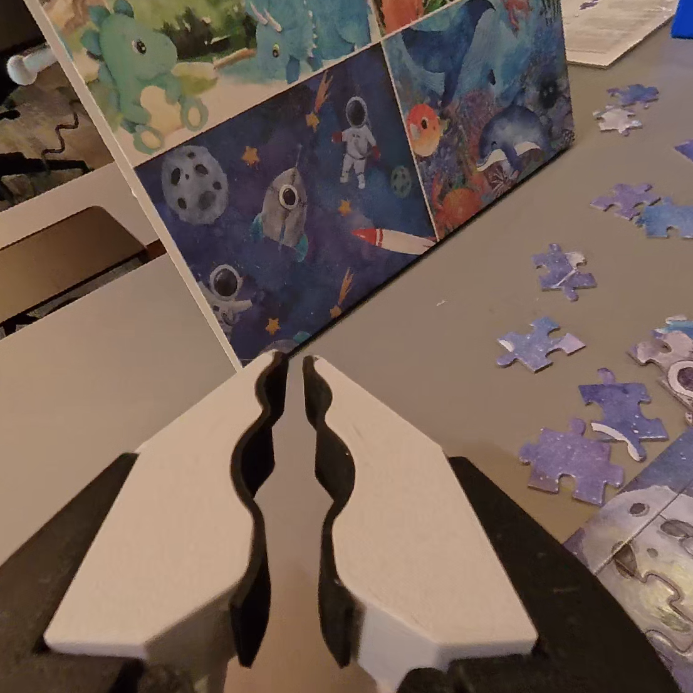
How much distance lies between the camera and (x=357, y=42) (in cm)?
27.4

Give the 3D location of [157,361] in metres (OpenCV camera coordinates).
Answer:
(-0.109, 0.010, 0.280)

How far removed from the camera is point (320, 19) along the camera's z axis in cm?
25.9

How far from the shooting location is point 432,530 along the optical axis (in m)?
0.079

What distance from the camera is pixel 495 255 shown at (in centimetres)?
31.9

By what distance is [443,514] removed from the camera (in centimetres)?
8.2

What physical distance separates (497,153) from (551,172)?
52mm

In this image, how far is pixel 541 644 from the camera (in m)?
0.062

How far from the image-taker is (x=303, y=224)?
0.266 metres

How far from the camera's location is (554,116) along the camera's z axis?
0.380 metres

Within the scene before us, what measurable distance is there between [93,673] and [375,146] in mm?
279

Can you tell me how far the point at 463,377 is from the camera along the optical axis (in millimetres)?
253

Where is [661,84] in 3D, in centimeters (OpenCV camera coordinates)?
(24.5, -19.9, 45.5)

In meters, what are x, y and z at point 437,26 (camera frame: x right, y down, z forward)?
(0.047, -0.169, 0.306)

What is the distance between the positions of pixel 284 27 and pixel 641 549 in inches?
10.36
